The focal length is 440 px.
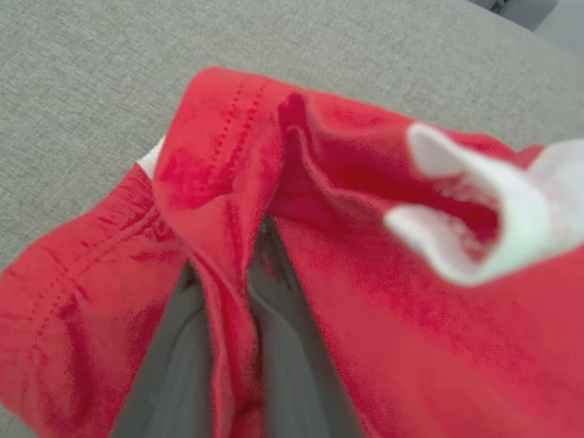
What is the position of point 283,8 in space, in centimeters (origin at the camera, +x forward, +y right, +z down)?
(22.0, -0.5, -10.9)

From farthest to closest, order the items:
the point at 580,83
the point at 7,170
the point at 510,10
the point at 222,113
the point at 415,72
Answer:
the point at 510,10, the point at 580,83, the point at 415,72, the point at 7,170, the point at 222,113

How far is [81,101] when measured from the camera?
0.169 metres

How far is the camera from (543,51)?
0.826 feet

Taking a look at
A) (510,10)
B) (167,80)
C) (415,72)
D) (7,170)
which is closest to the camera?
(7,170)

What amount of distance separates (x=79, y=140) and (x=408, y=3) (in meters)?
0.192

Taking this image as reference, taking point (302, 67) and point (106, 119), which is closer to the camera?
point (106, 119)

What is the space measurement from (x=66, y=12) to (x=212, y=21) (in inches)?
2.70

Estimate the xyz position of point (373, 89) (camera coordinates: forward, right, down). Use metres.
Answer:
(0.205, 0.038, -0.060)

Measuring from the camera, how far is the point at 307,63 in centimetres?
20.5

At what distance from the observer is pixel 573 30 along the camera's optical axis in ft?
1.621

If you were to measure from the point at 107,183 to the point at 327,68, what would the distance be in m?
0.115

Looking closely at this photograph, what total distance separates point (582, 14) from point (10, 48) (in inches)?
21.52

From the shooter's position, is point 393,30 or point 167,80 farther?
point 393,30

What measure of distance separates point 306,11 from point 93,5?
0.347ft

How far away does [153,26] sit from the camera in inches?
7.66

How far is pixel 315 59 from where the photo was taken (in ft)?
0.679

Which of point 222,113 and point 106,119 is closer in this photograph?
point 222,113

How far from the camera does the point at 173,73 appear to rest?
0.185m

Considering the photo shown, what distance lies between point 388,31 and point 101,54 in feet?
0.473

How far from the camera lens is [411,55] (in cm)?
22.2

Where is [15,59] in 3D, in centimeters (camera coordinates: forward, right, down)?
(17.1, -11.8, -6.8)

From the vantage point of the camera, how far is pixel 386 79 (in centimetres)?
21.0
